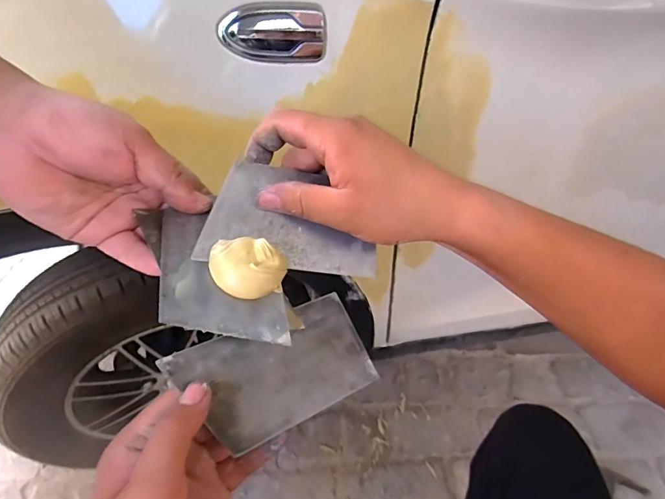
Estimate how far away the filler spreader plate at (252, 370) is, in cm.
30.2
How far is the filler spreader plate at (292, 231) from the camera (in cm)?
31.1
